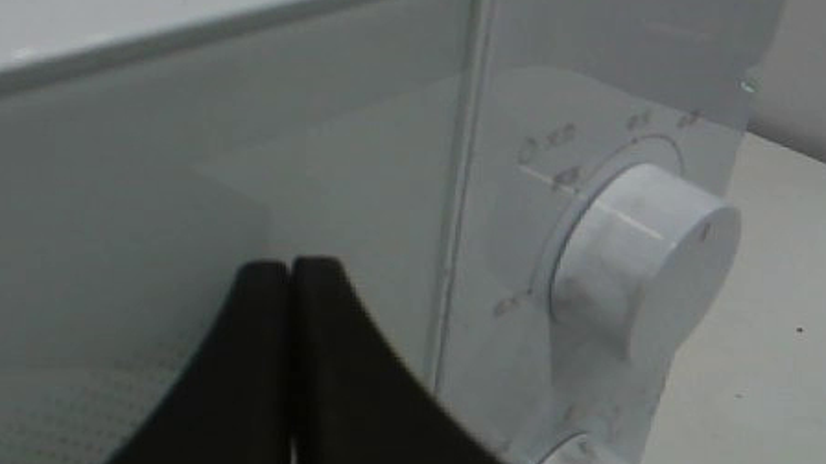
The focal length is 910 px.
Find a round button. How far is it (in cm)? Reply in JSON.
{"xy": [649, 249], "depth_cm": 16.0}
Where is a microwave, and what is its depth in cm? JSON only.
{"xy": [96, 24], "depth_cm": 9.7}
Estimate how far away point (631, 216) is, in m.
0.164
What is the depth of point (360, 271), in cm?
13.6
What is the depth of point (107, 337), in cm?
10.9
